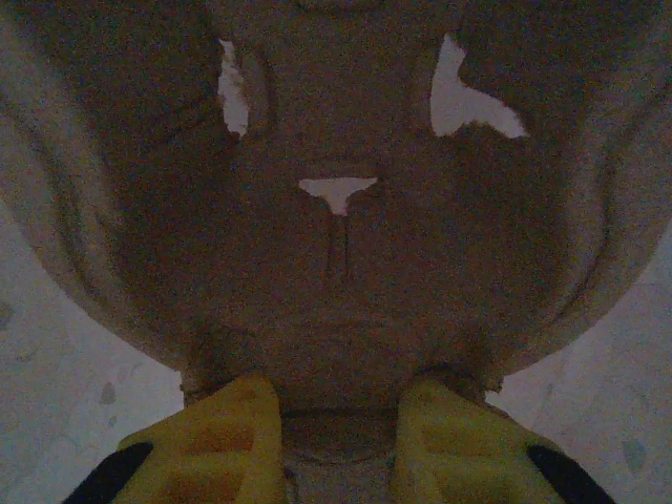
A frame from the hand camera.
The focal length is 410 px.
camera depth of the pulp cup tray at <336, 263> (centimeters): 9.0
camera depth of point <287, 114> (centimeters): 9.8
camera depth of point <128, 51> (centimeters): 6.8
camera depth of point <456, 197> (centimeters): 9.5
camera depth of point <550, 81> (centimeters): 6.4
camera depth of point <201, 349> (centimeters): 8.7
